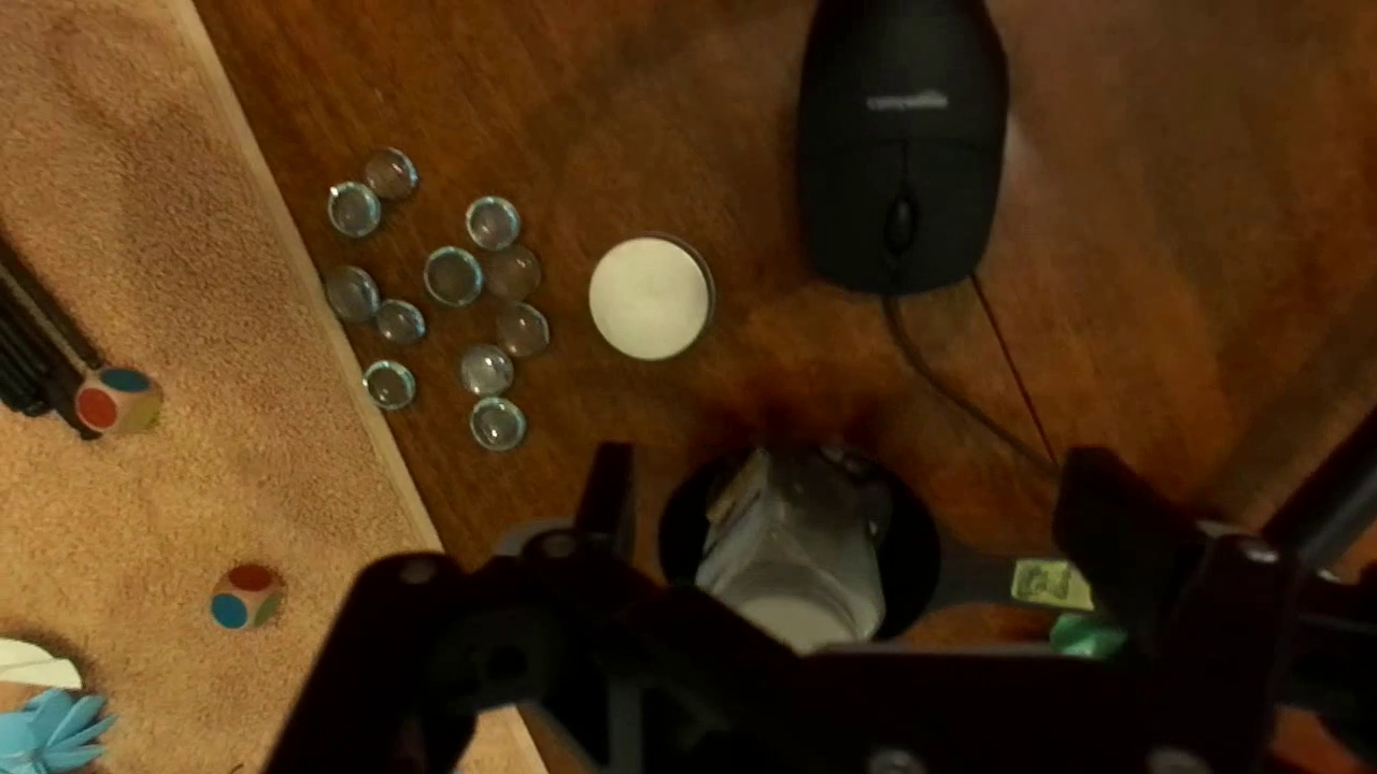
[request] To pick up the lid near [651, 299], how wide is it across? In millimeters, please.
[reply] 45 mm.
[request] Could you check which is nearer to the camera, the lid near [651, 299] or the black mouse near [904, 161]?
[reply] The black mouse.
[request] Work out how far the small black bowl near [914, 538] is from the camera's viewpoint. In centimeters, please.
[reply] 26.8 cm.
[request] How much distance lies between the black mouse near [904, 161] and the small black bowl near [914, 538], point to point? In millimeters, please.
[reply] 124 mm.
